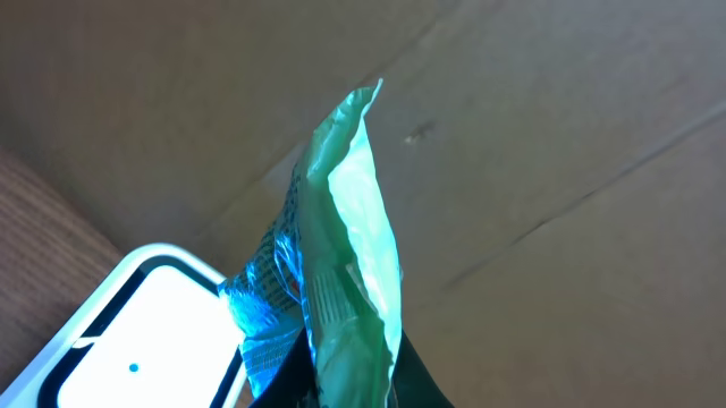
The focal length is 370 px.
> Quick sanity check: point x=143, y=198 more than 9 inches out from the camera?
Yes
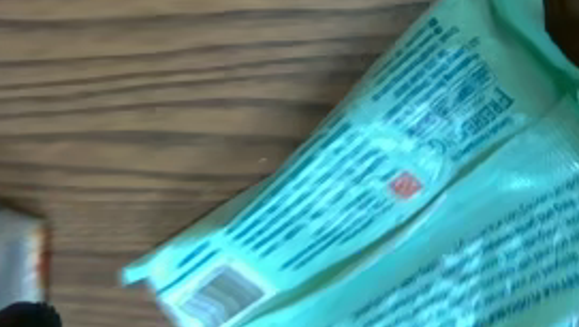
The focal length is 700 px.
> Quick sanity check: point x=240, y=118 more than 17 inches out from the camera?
No
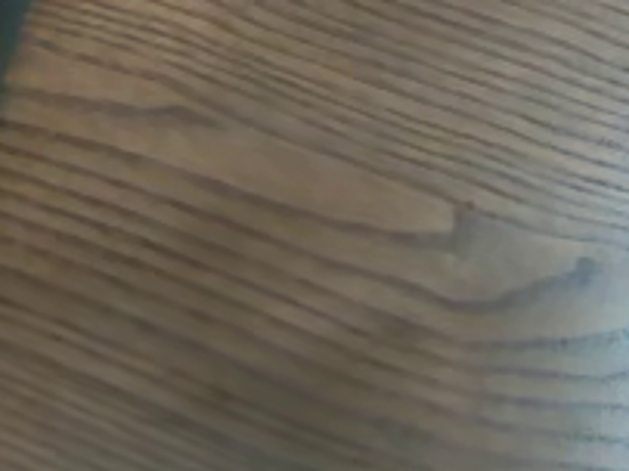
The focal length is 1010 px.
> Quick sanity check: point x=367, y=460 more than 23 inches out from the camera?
No
